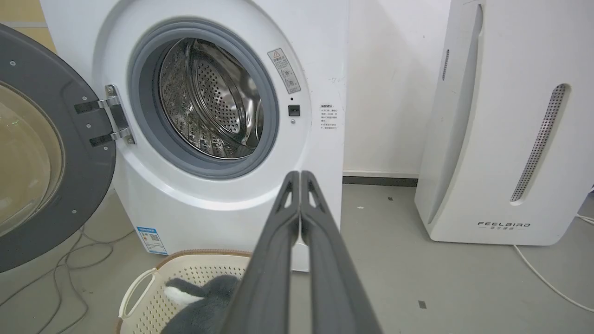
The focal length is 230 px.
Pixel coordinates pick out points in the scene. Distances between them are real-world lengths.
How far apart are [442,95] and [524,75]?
0.193 metres

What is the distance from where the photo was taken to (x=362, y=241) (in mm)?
767

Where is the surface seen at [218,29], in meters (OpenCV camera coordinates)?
(-0.138, -0.243, 0.402)

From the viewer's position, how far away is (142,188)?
1.939 ft

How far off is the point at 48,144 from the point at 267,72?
43.5 centimetres

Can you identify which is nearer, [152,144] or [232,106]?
[152,144]

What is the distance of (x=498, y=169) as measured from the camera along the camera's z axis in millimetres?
563

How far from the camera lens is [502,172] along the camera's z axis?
1.854ft

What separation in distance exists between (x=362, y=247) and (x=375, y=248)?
42mm

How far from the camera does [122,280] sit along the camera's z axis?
675 millimetres

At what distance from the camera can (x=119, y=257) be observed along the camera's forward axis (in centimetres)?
75.8

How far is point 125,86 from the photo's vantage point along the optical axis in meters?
0.486

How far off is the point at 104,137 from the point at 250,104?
457mm

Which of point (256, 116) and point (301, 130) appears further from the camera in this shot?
point (256, 116)

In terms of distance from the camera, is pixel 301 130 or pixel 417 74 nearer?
pixel 301 130

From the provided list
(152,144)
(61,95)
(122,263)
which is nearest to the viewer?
(61,95)

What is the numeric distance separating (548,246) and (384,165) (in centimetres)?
57.9

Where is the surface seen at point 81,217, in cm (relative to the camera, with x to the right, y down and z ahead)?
(-48.2, 11.7, 49.4)

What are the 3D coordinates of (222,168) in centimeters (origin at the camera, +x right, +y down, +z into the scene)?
(-17.9, 0.8, 55.0)

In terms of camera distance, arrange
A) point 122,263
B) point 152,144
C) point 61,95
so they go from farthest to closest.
point 122,263 → point 152,144 → point 61,95

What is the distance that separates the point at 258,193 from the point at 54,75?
453mm

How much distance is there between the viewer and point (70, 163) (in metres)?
0.450

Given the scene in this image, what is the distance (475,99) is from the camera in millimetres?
510
